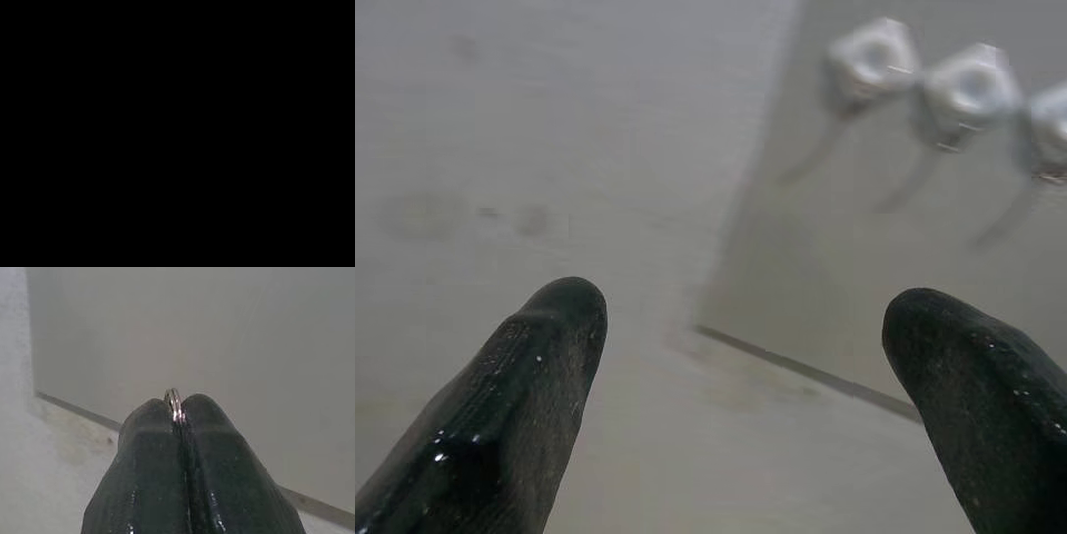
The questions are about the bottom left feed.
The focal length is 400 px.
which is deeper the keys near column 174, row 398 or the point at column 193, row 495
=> the keys near column 174, row 398
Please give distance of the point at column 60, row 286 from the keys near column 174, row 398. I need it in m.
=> 0.192m
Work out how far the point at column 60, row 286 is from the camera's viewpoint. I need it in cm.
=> 25.7cm
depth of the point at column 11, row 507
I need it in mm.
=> 401mm
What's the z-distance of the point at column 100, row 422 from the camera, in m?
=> 0.268m
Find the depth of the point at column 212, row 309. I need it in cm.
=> 18.8cm
